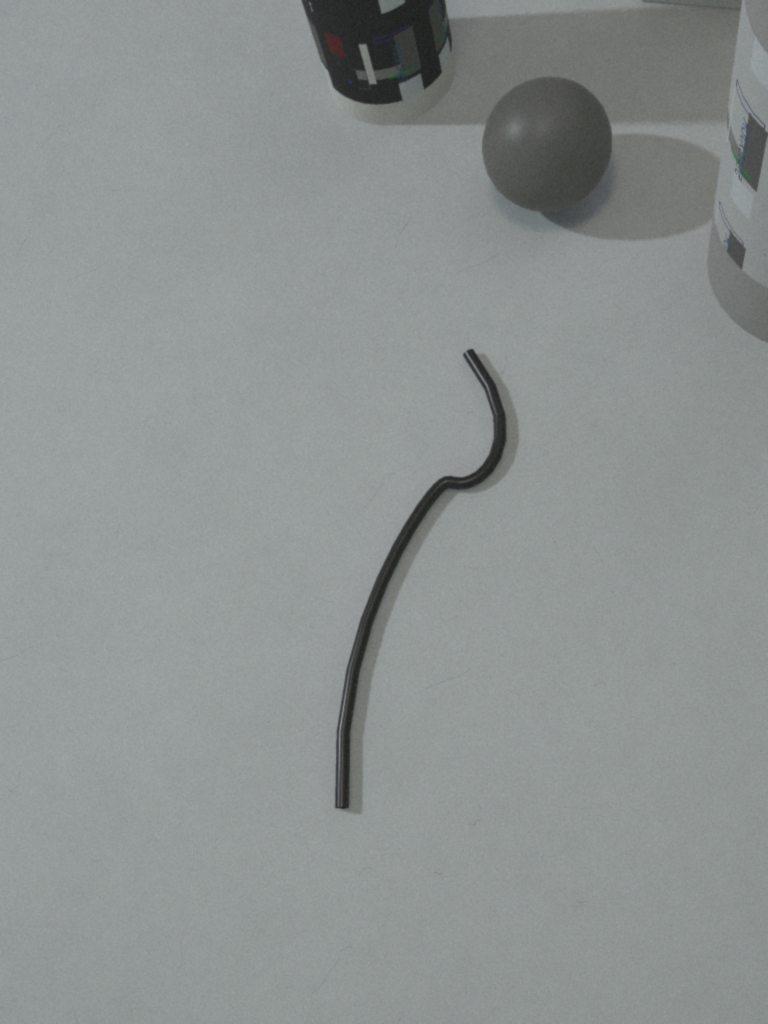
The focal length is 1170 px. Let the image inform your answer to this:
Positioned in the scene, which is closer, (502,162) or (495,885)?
(495,885)

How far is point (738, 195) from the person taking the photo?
431 millimetres

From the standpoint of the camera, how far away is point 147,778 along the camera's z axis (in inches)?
18.73

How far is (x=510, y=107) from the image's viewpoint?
1.624 feet

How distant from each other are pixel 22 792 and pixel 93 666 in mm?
58

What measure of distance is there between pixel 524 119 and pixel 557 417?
4.92 inches

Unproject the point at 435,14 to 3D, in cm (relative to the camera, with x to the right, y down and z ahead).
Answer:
(2.3, -22.3, 52.5)

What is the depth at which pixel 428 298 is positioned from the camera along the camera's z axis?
531 millimetres

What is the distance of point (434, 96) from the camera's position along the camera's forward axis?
563mm

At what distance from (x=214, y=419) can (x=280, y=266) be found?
8.2 centimetres

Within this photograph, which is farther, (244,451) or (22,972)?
(244,451)

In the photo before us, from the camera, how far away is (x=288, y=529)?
1.651ft

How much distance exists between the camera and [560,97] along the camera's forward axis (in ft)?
1.604

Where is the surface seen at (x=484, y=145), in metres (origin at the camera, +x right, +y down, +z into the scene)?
(0.044, -0.159, 0.509)

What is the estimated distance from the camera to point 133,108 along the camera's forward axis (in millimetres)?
602

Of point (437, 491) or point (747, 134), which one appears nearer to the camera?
point (747, 134)

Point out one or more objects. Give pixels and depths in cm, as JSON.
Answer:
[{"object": "ball", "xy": [547, 144], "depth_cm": 48.8}]

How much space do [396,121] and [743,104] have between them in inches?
8.45
